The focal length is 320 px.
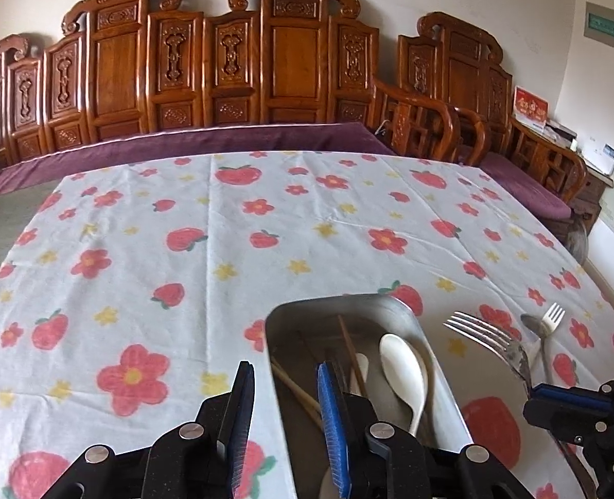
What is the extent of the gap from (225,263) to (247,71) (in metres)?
1.023

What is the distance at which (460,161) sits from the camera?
2.980ft

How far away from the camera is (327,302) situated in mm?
249

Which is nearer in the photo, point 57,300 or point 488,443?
point 488,443

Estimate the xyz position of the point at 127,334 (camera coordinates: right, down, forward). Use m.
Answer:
(-0.169, 0.076, 0.255)

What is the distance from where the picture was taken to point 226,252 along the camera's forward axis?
0.361 m

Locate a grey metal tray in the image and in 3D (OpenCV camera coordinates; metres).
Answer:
(436, 370), at (0.096, 0.085, 0.205)

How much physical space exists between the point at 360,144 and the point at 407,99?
237mm

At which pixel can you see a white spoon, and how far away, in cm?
(403,362), 22.5 cm

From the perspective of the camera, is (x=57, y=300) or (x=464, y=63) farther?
(x=464, y=63)

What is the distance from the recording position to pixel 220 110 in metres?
1.121

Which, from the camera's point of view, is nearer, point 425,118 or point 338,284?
point 338,284

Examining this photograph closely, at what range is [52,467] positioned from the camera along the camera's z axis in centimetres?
14.0

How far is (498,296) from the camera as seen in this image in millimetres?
357

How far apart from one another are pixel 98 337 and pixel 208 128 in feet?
3.313

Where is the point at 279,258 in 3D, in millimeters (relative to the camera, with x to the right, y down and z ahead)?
(-32, 11, 362)

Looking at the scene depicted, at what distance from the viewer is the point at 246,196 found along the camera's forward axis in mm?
470

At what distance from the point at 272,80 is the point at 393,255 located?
100.8 centimetres

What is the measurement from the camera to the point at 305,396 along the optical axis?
0.710 feet
